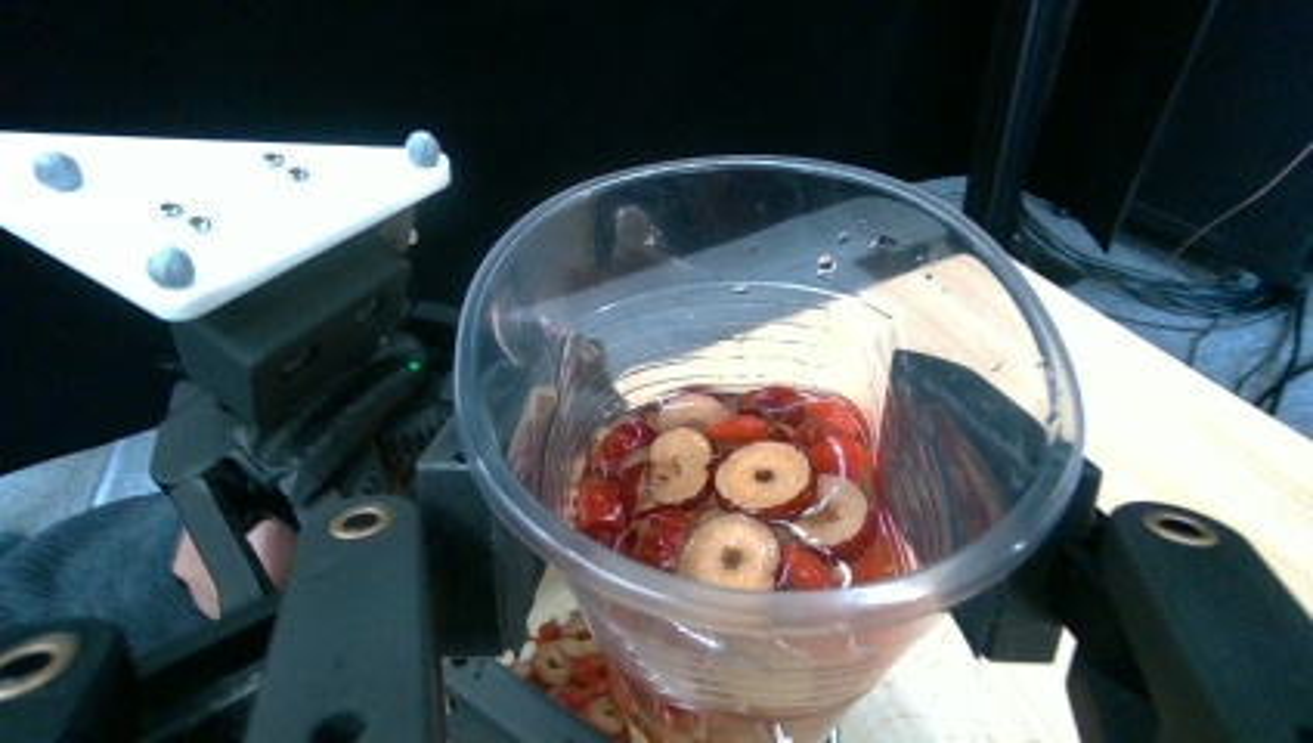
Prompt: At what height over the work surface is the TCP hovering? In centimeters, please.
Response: 26.6 centimeters

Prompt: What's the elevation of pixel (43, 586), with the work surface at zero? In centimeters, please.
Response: 17.2 centimeters

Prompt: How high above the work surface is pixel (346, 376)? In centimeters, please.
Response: 24.7 centimeters

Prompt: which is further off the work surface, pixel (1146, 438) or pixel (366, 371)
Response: Pixel (366, 371)

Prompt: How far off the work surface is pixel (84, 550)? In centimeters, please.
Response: 17.6 centimeters

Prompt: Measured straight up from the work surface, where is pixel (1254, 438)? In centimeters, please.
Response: 0.0 centimeters

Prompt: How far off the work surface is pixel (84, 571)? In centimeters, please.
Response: 17.4 centimeters

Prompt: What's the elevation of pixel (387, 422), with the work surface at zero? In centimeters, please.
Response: 23.5 centimeters

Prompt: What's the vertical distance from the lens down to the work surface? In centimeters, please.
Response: 34.7 centimeters

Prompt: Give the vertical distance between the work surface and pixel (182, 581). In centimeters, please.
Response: 18.0 centimeters

